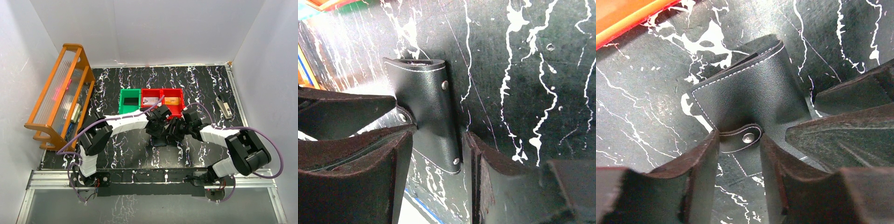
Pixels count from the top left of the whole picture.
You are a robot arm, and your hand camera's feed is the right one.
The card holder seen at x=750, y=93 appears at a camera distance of 127 millimetres.
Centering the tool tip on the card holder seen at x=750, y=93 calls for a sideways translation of 8 millimetres right.
